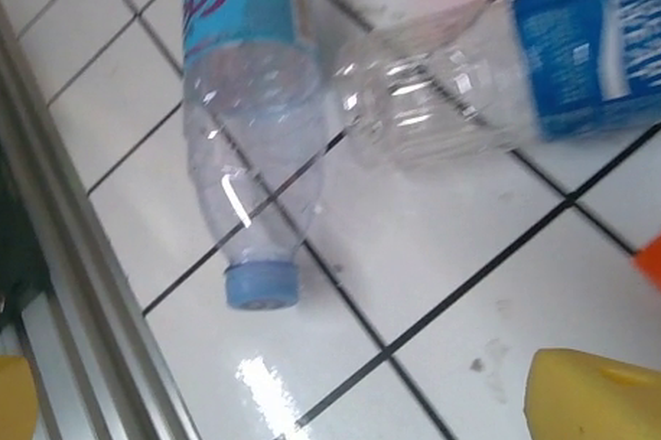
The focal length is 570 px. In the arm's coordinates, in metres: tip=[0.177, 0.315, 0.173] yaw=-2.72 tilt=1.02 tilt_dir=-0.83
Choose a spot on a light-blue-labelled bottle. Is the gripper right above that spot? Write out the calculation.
Light-blue-labelled bottle: pixel (246, 81)
Where the gripper would land: (467, 429)
Error right in the picture ≈ -0.061 m
Error up in the picture ≈ 0.143 m
Picture right, in the arm's axes = (cos(yaw), sin(yaw)) = (cos(-2.72), sin(-2.72)) = (-0.912, -0.409)
Picture up, in the arm's axes = (-sin(yaw), cos(yaw)) = (0.409, -0.912)
Move = error right · picture right + error up · picture up = -0.061 · (-0.912, -0.409) + 0.143 · (0.409, -0.912) = (0.114, -0.105) m
Target = tip + move = (0.177, 0.315) + (0.114, -0.105) = (0.291, 0.210) m
Distance to move = √(0.114² + (-0.105)²) = 0.155 m
Lined up (within 0.02 m)? 0.155 ≥ 0.02, so no
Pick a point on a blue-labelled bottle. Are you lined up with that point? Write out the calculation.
Blue-labelled bottle: pixel (513, 74)
Where the gripper would land: (467, 429)
Error right in the picture ≈ 0.047 m
Error up in the picture ≈ 0.114 m
Picture right, in the arm's axes = (cos(yaw), sin(yaw)) = (cos(-2.72), sin(-2.72)) = (-0.912, -0.409)
Picture up, in the arm's axes = (-sin(yaw), cos(yaw)) = (0.409, -0.912)
Move = error right · picture right + error up · picture up = 0.047 · (-0.912, -0.409) + 0.114 · (0.409, -0.912) = (0.004, -0.123) m
Target = tip + move = (0.177, 0.315) + (0.004, -0.123) = (0.181, 0.192) m
Distance to move = √(0.004² + (-0.123)²) = 0.123 m
Lined up (within 0.02 m)? 0.123 ≥ 0.02, so no
